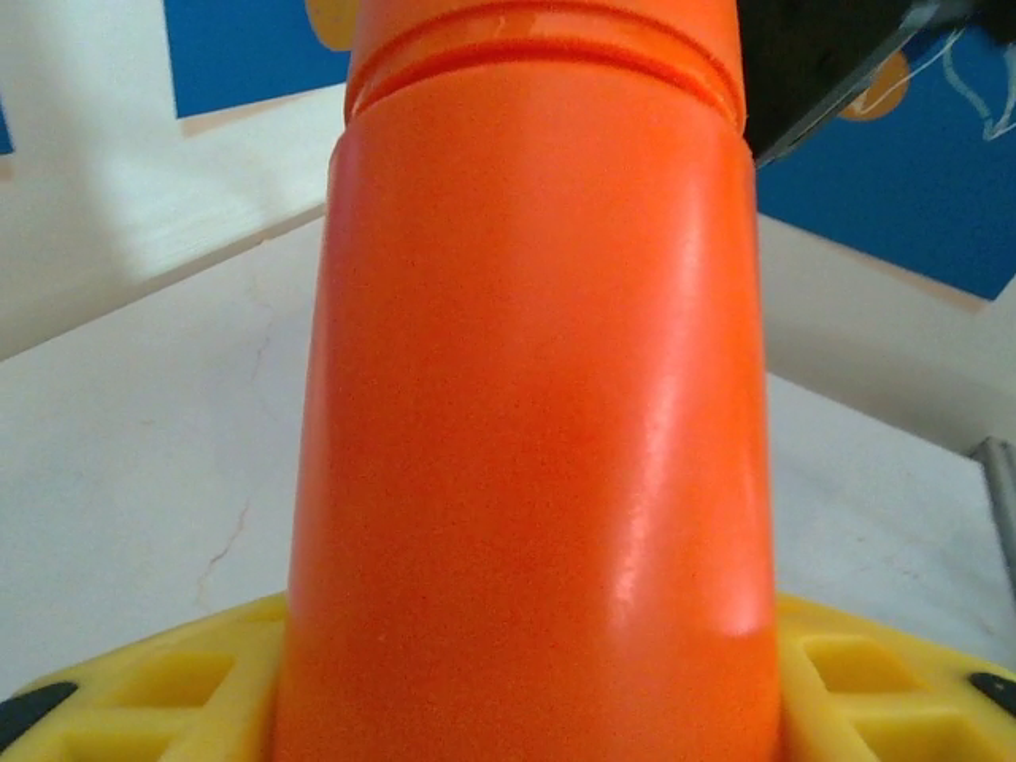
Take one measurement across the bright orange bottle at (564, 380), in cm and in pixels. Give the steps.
Physical size ≈ 5.0 cm
Edge pixels: (310, 380), (762, 380)
Size in the image = 762 - 310 = 452 px
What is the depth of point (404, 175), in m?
0.065
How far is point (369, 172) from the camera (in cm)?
6.8
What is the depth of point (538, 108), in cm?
6.1
